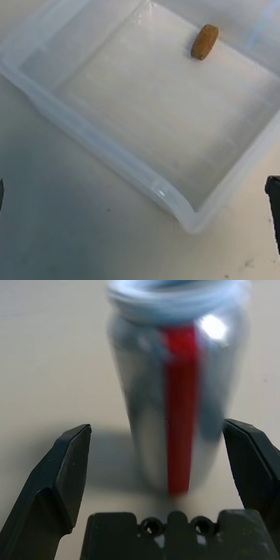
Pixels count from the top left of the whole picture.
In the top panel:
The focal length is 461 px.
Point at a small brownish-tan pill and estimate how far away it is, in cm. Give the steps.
Pixel: (205, 42)
Edges: (196, 58), (212, 25)
Size in pixels = √((212 − 196)² + (58 − 25)²) = 37 px
Physical size ≈ 1.8 cm
Depth = focal length × physical size / size in pixels = 461 × 1.8 / 37 = 22.4 cm
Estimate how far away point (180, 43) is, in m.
0.238
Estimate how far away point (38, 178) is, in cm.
22.3
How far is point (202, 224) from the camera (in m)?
0.198
